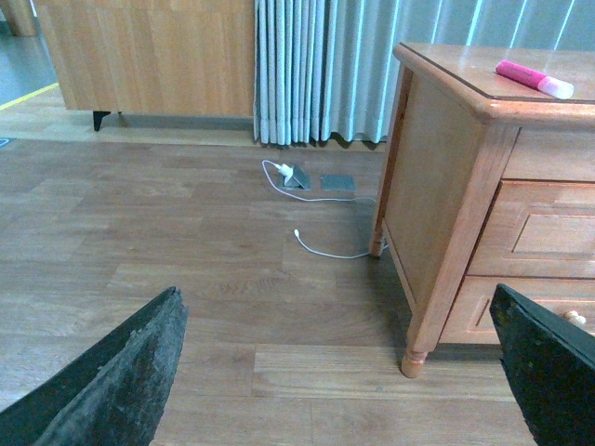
The 3D distance between the surface at (495,198) and the table near (446,186) comes to three inches.
The z-distance from the camera to the surface at (235,241) is forty inches.
The distance between the lens and the table near (446,186) is twenty inches.
